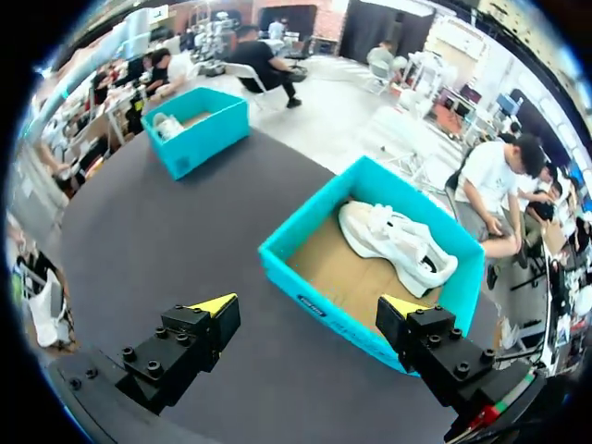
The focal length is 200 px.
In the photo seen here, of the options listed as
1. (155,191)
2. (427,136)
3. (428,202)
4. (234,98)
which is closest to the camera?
(428,202)

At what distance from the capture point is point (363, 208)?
0.398 m

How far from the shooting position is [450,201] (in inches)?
41.58

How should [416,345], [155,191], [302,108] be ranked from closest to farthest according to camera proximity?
[416,345] < [155,191] < [302,108]

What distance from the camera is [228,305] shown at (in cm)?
9.7

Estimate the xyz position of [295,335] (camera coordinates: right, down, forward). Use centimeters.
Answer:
(-2.6, 20.5, 32.9)

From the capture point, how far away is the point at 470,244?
32.9cm

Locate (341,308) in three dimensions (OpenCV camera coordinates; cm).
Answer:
(6.4, 16.1, 36.0)

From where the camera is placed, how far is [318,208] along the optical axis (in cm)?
35.7

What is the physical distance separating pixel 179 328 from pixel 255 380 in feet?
1.062

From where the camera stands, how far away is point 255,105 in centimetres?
219.6

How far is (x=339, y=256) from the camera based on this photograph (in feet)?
1.367

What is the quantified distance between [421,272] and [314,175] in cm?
37.5

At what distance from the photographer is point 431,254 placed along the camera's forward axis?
0.372 meters

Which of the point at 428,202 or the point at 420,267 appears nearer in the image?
the point at 420,267

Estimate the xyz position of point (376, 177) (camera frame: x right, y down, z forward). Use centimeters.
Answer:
(15.0, -11.4, 41.1)

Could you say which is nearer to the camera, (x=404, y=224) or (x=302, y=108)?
(x=404, y=224)

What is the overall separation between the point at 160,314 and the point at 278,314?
270 mm

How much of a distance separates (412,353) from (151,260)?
0.521 meters

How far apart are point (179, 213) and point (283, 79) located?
1842 mm

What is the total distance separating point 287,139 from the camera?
6.055 ft

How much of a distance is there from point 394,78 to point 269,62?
3576mm

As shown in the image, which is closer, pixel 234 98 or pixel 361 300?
pixel 361 300
